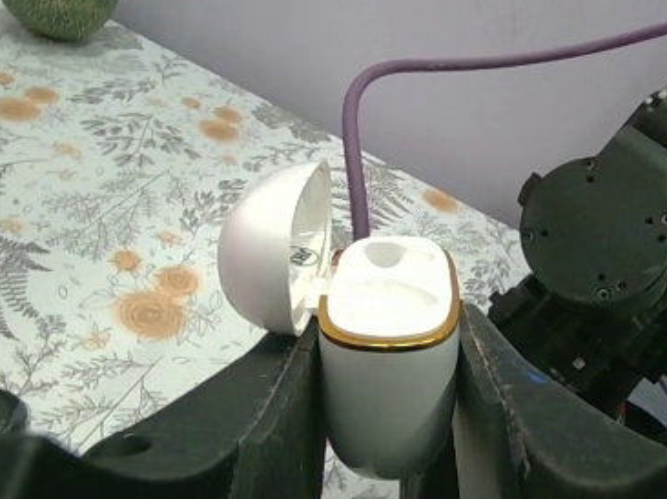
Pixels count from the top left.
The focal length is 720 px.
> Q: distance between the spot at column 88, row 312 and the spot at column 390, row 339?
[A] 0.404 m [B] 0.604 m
A
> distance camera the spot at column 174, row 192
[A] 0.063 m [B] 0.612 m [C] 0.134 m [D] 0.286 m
B
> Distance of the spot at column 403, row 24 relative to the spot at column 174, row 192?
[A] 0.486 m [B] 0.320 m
B
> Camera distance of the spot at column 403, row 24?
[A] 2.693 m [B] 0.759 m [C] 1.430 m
B
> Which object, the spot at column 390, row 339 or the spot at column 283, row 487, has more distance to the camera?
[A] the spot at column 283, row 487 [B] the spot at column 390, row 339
B
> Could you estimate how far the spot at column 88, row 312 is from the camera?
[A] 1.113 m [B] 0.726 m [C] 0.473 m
C
